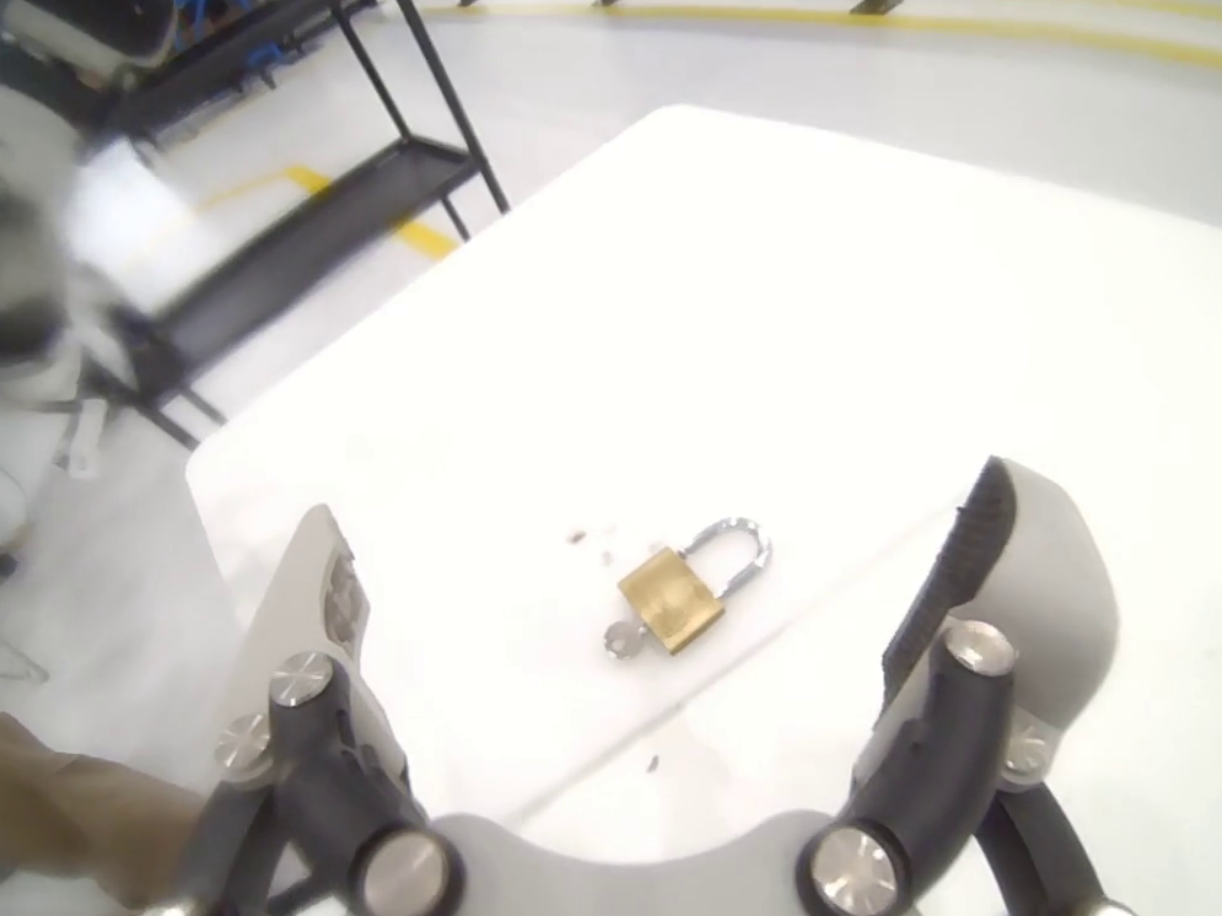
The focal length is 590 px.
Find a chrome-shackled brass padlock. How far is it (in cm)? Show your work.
Location: (673, 603)
Edge pixels: (605, 649), (761, 531)
Apparent size = √((761 − 605)² + (649 − 531)²) = 196 px
Actual size ≈ 9.8 cm
Depth = focal length × actual size / apparent size = 590 × 9.8 / 196 = 29.5 cm
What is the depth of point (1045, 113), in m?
1.355
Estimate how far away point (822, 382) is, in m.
0.348
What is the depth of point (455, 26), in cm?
338.1
